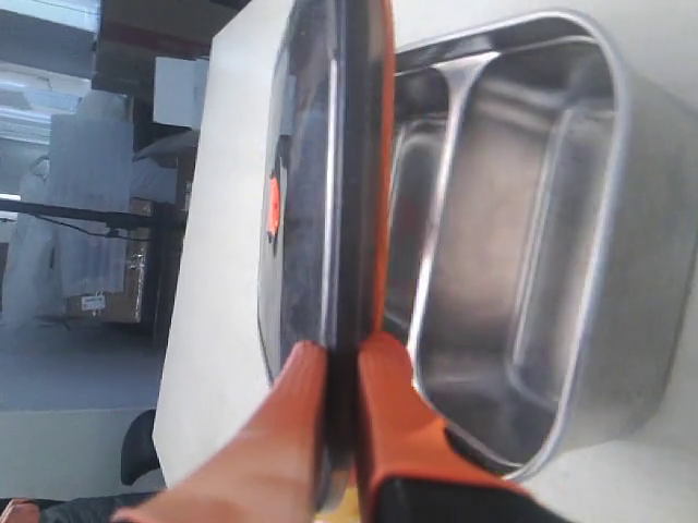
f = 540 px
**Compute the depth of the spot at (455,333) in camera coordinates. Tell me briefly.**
Roughly 0.229 m.

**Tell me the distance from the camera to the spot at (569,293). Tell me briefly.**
Close to 0.218 m.

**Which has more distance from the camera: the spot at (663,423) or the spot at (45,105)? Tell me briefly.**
The spot at (45,105) lies farther out.

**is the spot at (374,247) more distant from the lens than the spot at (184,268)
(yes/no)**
no

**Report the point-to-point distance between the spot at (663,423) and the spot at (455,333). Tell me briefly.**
It's about 0.079 m.

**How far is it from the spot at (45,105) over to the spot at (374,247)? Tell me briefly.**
About 3.233 m, straight-line.

